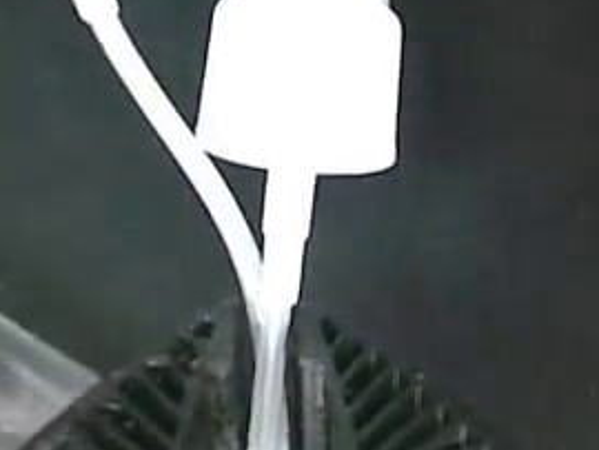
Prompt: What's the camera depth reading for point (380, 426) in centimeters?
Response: Roughly 11.3 centimetres

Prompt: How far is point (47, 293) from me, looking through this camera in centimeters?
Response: Roughly 16.6 centimetres

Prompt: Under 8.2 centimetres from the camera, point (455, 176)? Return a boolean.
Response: False

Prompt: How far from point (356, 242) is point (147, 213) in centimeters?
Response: Roughly 3.3 centimetres

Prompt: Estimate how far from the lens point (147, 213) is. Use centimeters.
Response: Roughly 15.9 centimetres

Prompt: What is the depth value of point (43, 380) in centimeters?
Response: Roughly 17.3 centimetres

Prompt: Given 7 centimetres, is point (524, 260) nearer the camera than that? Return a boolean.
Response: False

